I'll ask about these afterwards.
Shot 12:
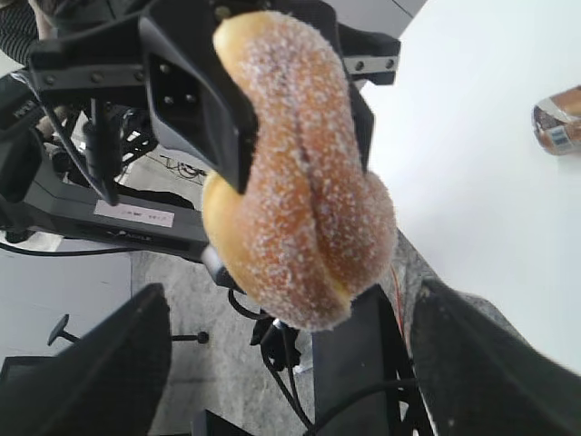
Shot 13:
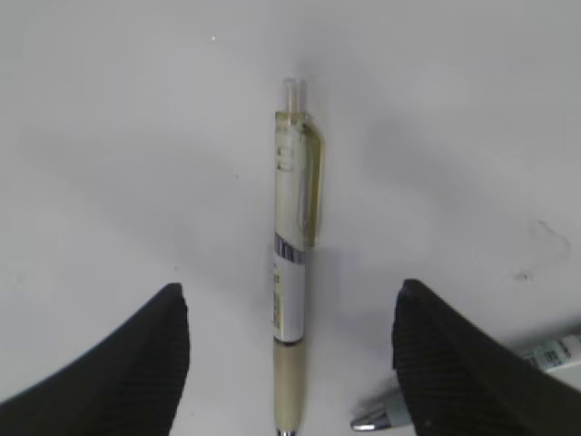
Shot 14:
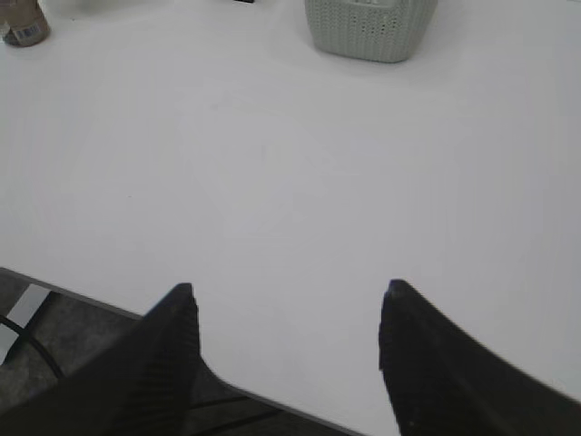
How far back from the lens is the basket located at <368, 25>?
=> 481 mm
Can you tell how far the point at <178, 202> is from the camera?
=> 410 mm
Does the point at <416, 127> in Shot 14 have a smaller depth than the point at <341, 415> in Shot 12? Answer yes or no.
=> Yes
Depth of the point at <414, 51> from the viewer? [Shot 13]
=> 146 mm
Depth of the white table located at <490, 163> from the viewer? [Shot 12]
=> 523 mm
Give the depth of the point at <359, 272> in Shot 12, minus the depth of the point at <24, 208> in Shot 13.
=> -70 mm
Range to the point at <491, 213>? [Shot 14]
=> 391 mm
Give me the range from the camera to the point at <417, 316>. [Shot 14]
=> 95 mm
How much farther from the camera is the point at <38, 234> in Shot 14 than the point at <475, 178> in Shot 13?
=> 240 mm
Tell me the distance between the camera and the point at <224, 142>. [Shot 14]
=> 452 mm
